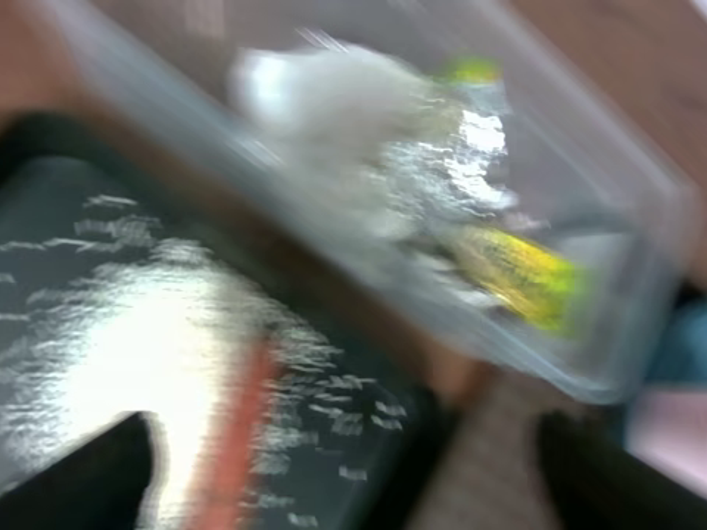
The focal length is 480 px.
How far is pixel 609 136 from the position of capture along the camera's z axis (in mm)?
250

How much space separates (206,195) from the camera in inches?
10.29

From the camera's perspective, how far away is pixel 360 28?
1.006 feet

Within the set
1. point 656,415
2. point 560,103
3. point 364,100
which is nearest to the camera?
point 560,103

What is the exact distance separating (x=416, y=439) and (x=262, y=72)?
235mm

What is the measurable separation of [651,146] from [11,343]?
469 millimetres

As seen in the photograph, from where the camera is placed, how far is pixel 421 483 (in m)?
0.29

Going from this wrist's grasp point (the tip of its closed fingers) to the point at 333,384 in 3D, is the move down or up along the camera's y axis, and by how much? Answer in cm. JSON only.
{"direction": "down", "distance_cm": 3.6}

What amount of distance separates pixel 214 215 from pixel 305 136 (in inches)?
2.66

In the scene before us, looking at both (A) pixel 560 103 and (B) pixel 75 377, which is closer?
(B) pixel 75 377

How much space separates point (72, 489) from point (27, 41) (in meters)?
0.26

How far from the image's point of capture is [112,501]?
0.07 meters

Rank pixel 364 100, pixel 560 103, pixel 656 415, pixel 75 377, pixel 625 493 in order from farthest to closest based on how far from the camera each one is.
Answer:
pixel 656 415, pixel 364 100, pixel 560 103, pixel 75 377, pixel 625 493

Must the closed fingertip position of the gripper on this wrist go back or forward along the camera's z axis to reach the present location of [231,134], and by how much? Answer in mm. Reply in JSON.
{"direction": "forward", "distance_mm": 80}

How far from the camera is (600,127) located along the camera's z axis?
24.9cm

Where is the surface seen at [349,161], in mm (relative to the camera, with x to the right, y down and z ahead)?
(-2, -59, 273)

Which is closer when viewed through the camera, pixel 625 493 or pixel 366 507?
pixel 625 493

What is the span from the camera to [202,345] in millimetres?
250

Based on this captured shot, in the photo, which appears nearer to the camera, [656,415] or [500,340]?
[500,340]

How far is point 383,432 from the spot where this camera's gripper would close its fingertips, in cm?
20.4

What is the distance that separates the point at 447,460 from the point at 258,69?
10.23 inches

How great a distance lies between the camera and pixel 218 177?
0.25m

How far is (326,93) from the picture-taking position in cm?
27.5

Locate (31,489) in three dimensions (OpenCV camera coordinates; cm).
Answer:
(-4.3, 3.0, 6.2)

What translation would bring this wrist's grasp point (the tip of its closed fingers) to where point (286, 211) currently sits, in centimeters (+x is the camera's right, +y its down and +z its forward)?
(-3.0, -6.0, 13.7)

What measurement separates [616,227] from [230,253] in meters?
0.22

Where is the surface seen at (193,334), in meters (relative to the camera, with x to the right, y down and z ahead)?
(-0.084, 0.037, 0.249)
